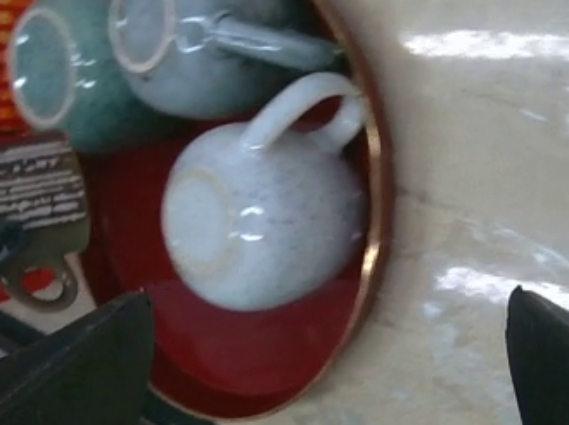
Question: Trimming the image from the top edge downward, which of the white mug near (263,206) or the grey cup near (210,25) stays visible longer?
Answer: The white mug

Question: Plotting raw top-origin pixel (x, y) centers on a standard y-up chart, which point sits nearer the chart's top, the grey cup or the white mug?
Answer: The white mug

